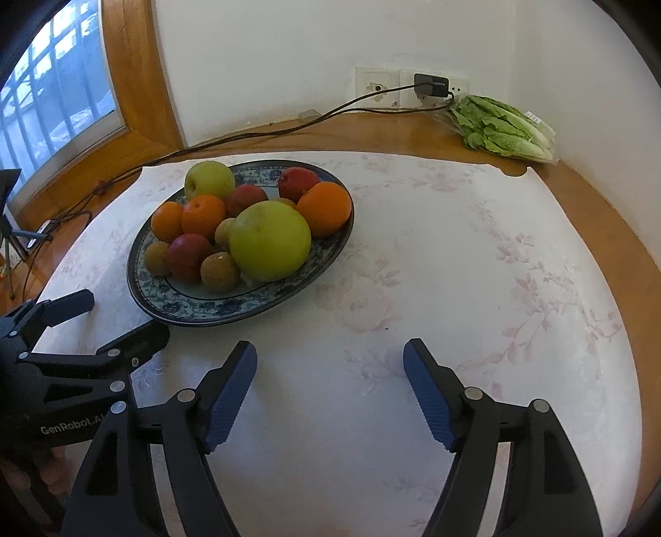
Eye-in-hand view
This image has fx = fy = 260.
Which way must the wall sockets move to reach the big green apple, left or right? left
In terms of the image's left and right, which way does the big green apple go to reach the floral cloth at pixel column 475, row 256? right
So the gripper opens to 0.03m. Is the big green apple too wide for it? yes
Measured from the camera, is the wall sockets closer or farther than the floral cloth at pixel column 475, row 256? farther
compared to the big green apple, is the wall sockets farther from or closer to the camera? farther
To reach the wall sockets, which vertical direction in the picture must the floral cloth at pixel column 475, row 256 travel? up
To place the big green apple at the wall sockets, would a person move it down or up in the picture? up
